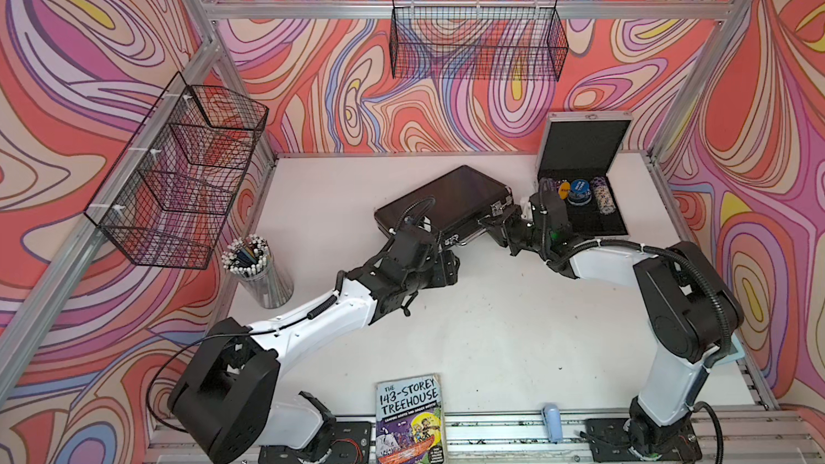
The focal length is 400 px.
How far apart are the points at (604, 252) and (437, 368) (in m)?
0.429
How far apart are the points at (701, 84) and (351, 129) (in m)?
0.954
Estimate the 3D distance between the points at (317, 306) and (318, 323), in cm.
2.1
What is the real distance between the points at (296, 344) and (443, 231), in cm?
47.9
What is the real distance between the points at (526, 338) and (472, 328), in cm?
11.9
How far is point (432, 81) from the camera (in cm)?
108.1
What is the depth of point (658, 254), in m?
0.553
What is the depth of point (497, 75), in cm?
107.3
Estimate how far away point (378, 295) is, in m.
0.594
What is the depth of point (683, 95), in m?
1.091
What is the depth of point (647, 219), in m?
1.083
